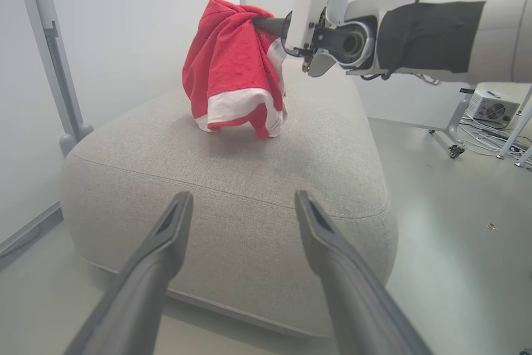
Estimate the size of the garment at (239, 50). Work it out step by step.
Actual size ~ 16.0 cm
Edge pixels: (230, 125), (246, 5)
Apparent size = sqrt((246 - 230)**2 + (125 - 5)**2) = 121 px
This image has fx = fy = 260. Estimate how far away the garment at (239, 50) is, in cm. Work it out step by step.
Depth = focal length * actual size / apparent size = 260 * 16.0 / 121 = 34.4 cm
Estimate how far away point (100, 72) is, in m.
0.75
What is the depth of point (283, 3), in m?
1.26
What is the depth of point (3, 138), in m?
0.53
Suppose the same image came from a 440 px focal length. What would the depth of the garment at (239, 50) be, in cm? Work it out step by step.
Depth = focal length * actual size / apparent size = 440 * 16.0 / 121 = 58.2 cm
